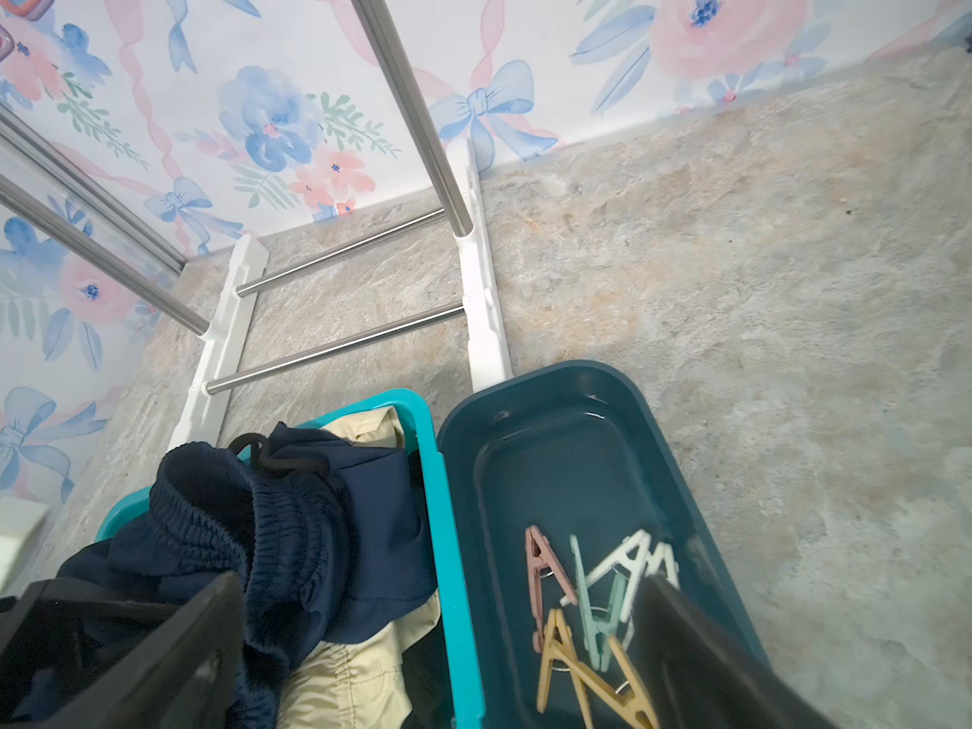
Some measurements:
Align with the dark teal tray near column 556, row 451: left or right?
right
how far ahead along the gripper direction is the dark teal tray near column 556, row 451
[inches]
9
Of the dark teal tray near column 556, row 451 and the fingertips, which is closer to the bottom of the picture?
the fingertips
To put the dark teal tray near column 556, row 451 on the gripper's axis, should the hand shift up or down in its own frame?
down
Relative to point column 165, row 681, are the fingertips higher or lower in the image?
higher
